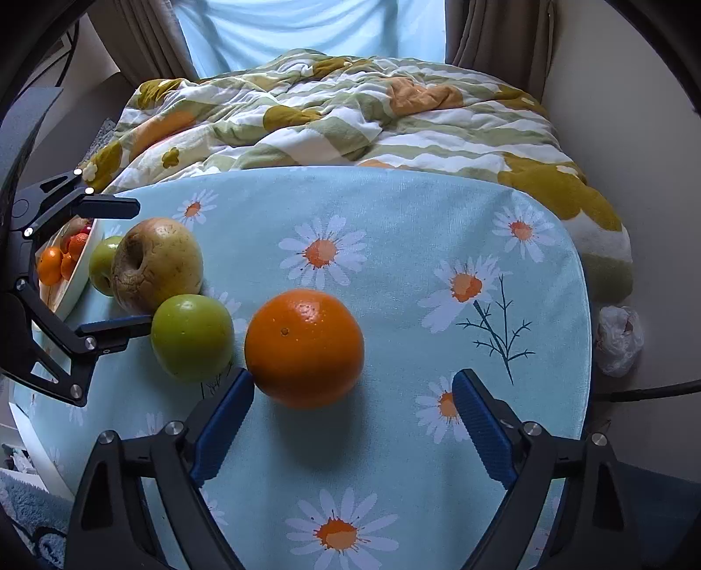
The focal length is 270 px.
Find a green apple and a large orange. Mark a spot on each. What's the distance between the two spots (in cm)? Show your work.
Green apple: pixel (191, 329), depth ≈ 12.1 cm
Large orange: pixel (305, 347), depth ≈ 10.7 cm
Difference across the image ≈ 6.4 cm
Depth difference = 12.1 - 10.7 = 1.4 cm
Straight-line distance = sqrt(difference across the image^2 + depth difference^2) = sqrt(6.4^2 + 1.4^2) = 6.6 cm
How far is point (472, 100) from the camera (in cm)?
54.1
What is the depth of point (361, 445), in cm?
13.2
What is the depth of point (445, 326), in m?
0.153
